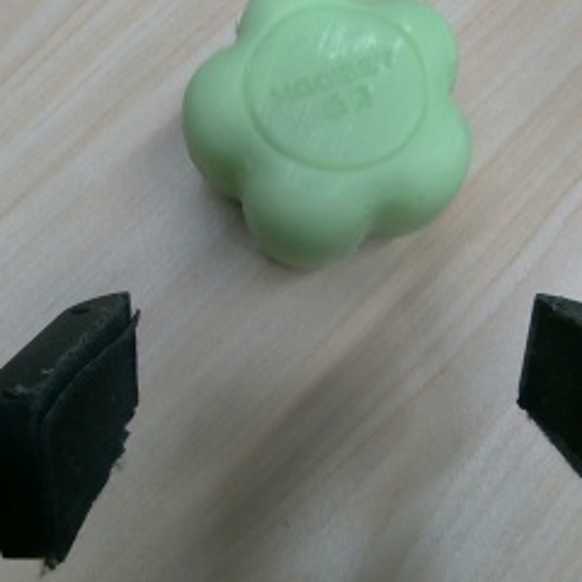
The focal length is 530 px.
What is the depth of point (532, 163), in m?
0.146
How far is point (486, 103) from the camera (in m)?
0.149
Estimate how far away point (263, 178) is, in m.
0.108
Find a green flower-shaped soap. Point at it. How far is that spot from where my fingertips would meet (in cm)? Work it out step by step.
Where the fingertips would meet: pixel (328, 326), depth: about 11.4 cm
Green flower-shaped soap: pixel (328, 132), depth: about 10.7 cm
Forward = object depth - fingertip depth = 10.7 - 11.4 = -0.7 cm
Right of the fingertips: about 0.0 cm
Down from the fingertips: about -4.0 cm
Distance = sqrt(forward^2 + right^2 + down^2) = sqrt((-0.7)^2 + 0.0^2 + (-4.0)^2) = 4.1 cm
